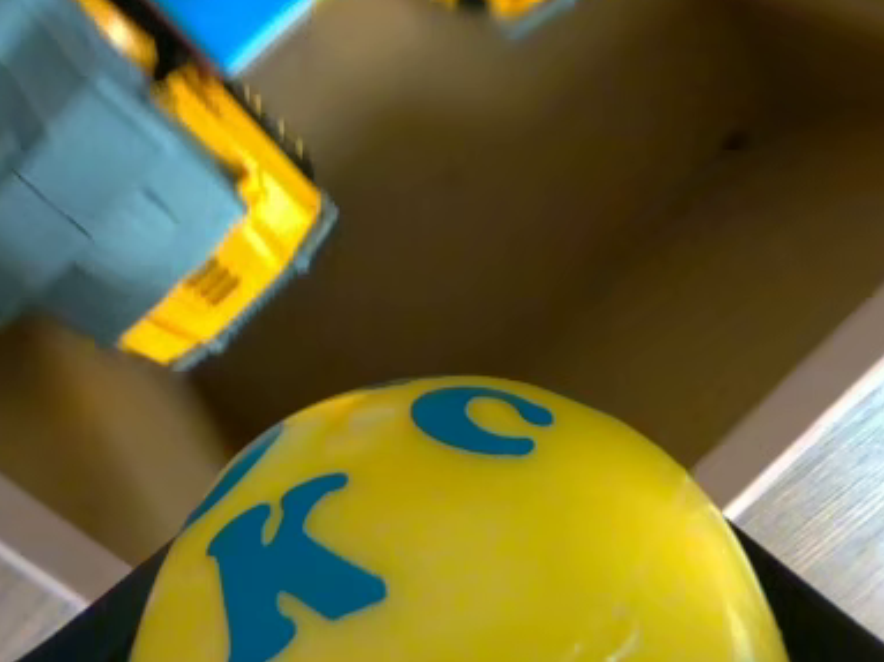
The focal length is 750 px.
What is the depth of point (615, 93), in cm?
21.3
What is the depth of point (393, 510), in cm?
6.4
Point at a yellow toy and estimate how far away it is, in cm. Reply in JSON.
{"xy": [451, 533], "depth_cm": 6.2}
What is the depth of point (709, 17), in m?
0.210
